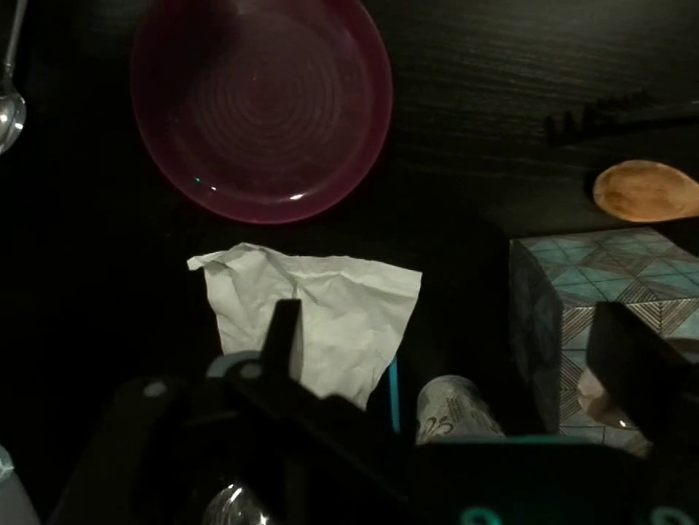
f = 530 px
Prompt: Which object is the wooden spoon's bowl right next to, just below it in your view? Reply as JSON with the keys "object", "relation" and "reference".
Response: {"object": "wooden spoon", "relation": "next to", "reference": "patterned tissue box"}

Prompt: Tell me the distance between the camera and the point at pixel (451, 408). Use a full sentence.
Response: The camera sees the point at pixel (451, 408) at a depth of 16.7 inches.

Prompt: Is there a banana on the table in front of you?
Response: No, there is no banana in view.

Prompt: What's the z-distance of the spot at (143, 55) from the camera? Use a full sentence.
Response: In this image, the depth of the spot at (143, 55) is roughly 15.0 inches.

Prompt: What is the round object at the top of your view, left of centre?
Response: A dark purplish-red plate

